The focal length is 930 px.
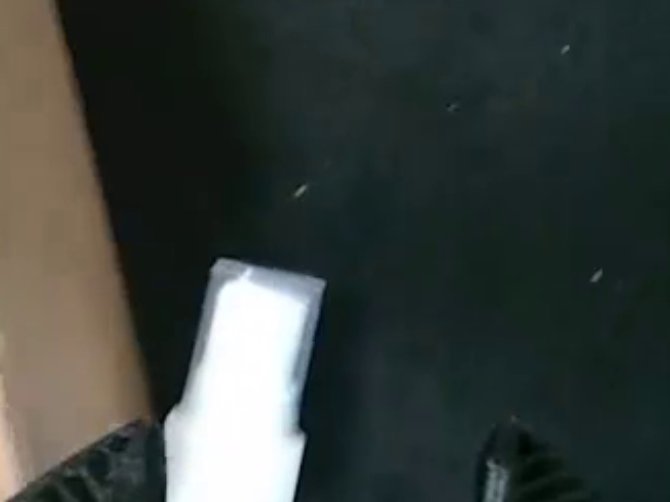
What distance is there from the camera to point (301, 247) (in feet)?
0.506

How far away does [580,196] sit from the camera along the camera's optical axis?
0.477 ft

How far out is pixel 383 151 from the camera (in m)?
0.151

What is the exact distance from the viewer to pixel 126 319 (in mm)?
160

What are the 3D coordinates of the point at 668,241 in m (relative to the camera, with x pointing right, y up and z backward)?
(0.048, 0.001, -0.143)

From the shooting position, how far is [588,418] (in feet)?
0.476

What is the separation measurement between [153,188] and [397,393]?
2.14 inches

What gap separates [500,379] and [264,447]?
1.51 inches

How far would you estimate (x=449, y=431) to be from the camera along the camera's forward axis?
0.150 metres

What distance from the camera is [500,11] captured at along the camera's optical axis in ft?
0.484

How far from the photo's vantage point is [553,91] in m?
0.146

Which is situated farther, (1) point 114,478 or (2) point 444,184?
(2) point 444,184

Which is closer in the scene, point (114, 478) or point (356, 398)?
point (114, 478)

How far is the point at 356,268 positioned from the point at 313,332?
1.3 centimetres

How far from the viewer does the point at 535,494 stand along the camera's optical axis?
113 millimetres

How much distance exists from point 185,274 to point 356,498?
4.8cm

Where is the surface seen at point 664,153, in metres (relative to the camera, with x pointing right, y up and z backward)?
(0.047, 0.014, -0.143)

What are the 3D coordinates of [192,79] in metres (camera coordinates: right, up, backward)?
(-0.024, 0.029, -0.158)

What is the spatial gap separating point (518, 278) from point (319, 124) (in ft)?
0.131

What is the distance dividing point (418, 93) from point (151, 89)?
45 mm
